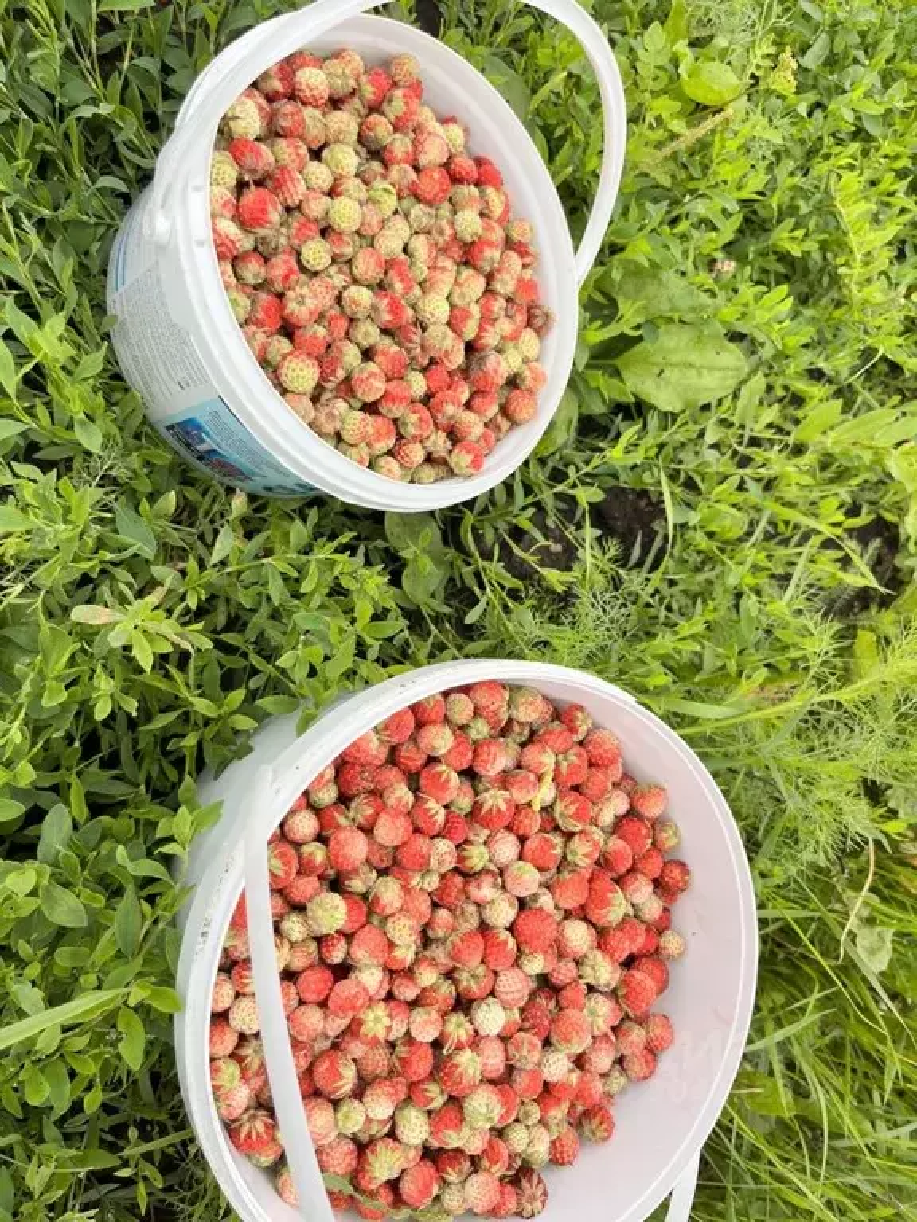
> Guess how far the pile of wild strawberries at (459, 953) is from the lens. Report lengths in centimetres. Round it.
56 centimetres
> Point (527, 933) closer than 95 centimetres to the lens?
yes
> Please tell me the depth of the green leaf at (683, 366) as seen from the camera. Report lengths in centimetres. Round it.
68 centimetres
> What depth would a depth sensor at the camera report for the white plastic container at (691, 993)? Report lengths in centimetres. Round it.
59 centimetres
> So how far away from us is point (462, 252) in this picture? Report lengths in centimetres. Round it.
59 centimetres
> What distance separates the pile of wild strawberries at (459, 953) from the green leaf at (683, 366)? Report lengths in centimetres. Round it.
26 centimetres
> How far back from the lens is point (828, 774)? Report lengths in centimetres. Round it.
66 centimetres
